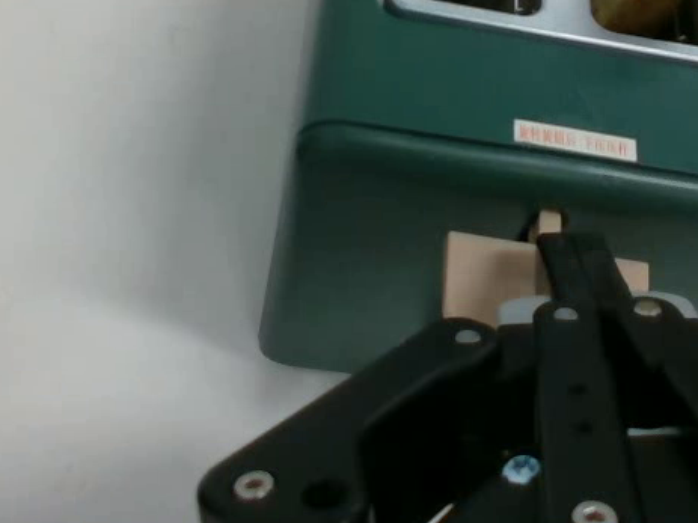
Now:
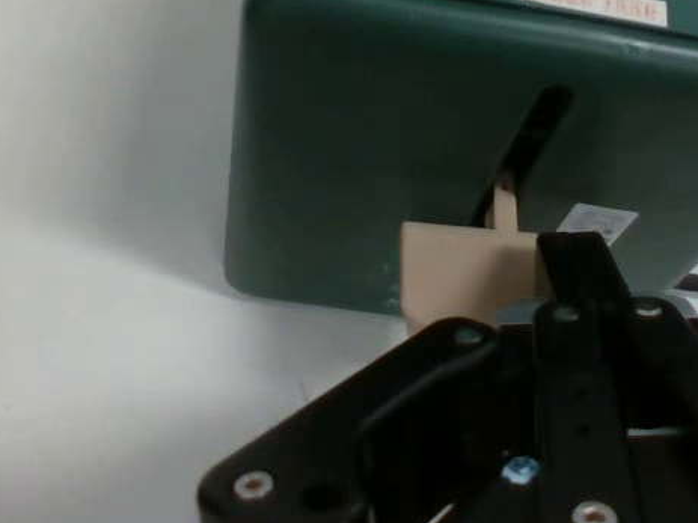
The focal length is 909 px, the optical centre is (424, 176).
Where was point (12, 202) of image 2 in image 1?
[73, 281]
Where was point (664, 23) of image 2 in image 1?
[633, 158]
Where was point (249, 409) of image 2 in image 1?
hidden
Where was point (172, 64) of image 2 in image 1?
[210, 153]
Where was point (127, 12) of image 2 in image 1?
[170, 107]
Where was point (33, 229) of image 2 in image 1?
[91, 306]
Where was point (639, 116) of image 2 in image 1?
[617, 230]
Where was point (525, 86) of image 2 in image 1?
[523, 208]
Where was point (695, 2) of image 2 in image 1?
[660, 138]
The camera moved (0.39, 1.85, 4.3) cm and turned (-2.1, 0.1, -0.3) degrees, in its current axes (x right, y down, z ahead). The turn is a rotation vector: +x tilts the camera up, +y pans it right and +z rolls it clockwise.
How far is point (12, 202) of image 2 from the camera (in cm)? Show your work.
Match in image 1: (73, 281)
Lens distortion: small
Without the rotation = (73, 281) rotated by (2.1, -0.1, 0.3) degrees = (72, 246)
Shift in x = 72 - 12 = 60 px
Pixels from centre = 72 - 424 = -352 px
Depth = (focal length × move right - pixels from centre × move ahead) / shift = (909 × 0.39 - (-352) × 4.3) / 60 = (354.51 - (-1513.6)) / 60 = 1868.11 / 60 = 31.1 cm
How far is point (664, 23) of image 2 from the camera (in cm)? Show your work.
Match in image 1: (633, 158)
Lens distortion: small
Without the rotation = (633, 158) rotated by (2.1, -0.1, 0.3) degrees = (632, 126)
Shift in y = 126 - 23 = 103 px
Pixels from centre = 126 - 176 = -50 px
Depth = (focal length × move down - pixels from centre × move ahead) / shift = (909 × 1.85 - (-50) × 4.3) / 103 = (1681.65 - (-215)) / 103 = 1896.65 / 103 = 18.4 cm
